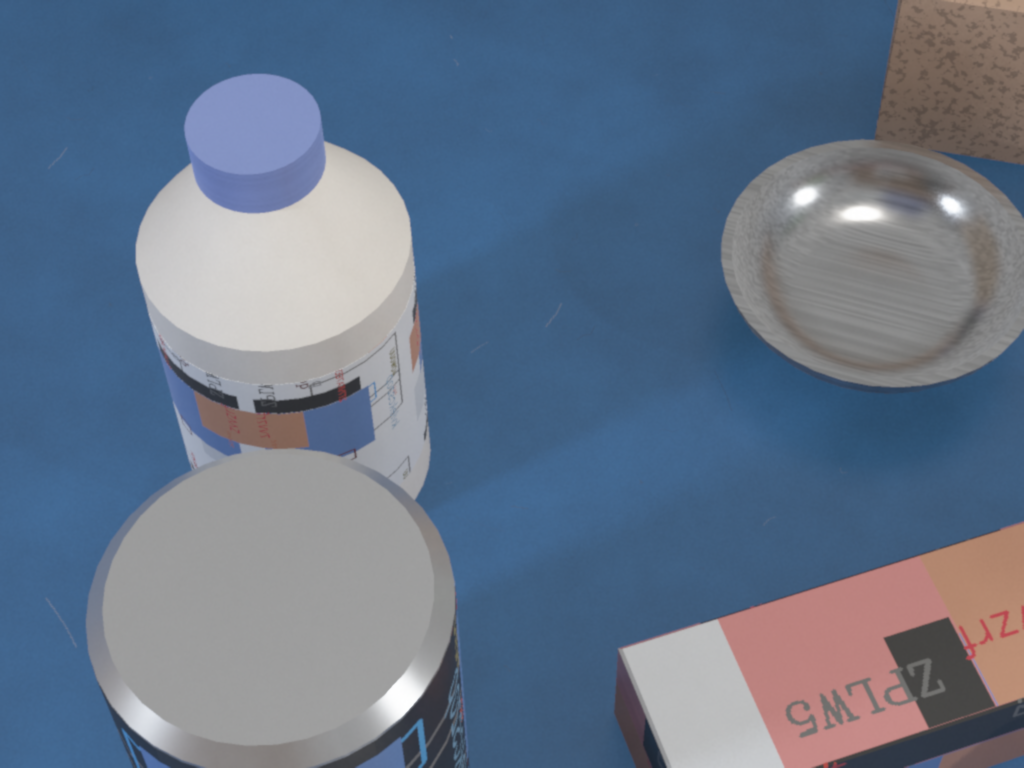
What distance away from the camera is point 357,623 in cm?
38.6

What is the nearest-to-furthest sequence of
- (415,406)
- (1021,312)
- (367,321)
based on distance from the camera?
(367,321), (415,406), (1021,312)

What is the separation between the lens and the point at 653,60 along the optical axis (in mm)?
625

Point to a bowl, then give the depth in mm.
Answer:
(877, 265), 571 mm

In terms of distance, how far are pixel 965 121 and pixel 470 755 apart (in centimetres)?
24.6

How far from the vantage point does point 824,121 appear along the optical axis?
60.9 centimetres

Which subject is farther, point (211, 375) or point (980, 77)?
point (980, 77)

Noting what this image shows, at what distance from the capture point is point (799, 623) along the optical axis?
0.467 metres

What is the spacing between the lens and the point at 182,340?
0.455 m

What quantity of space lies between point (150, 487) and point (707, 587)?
0.153 meters

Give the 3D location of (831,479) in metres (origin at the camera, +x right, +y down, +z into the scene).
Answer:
(0.087, 0.026, 0.533)

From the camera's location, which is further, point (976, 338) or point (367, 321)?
point (976, 338)

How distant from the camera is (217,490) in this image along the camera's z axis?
404 mm

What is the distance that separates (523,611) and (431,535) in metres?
0.117

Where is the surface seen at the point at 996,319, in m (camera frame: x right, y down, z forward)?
(0.136, -0.018, 0.549)

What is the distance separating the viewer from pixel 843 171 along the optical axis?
1.892ft

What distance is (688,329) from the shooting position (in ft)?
1.849

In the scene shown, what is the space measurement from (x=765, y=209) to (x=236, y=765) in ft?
0.867
